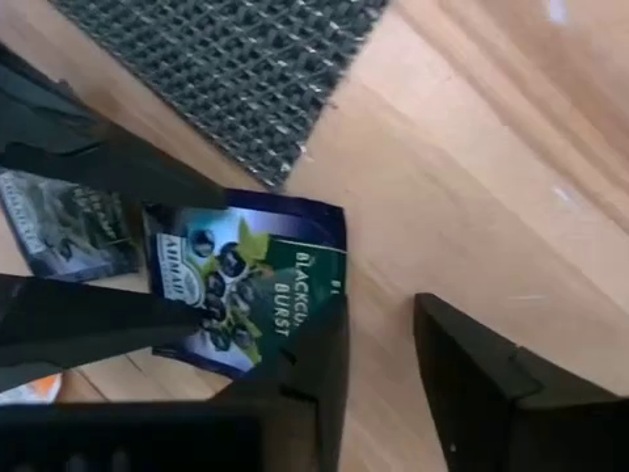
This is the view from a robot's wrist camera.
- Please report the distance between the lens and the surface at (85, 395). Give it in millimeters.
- 200 millimeters
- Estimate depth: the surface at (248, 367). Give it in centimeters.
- 13.9 centimeters
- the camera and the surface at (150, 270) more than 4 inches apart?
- Yes
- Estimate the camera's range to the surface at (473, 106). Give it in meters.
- 0.088 meters
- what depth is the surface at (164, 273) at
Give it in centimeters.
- 14.6 centimeters
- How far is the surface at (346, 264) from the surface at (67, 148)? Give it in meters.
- 0.078 meters
